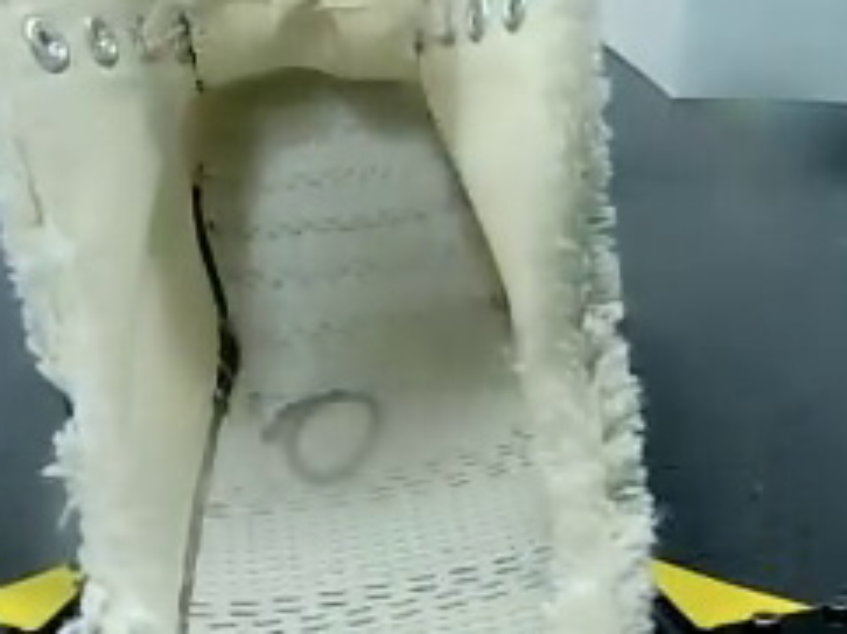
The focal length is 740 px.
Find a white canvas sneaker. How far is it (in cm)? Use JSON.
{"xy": [344, 467], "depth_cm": 13.7}
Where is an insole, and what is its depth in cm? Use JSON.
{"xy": [365, 597], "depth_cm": 11.5}
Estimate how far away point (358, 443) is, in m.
0.14
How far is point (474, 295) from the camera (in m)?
0.17
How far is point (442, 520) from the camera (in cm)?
12.7
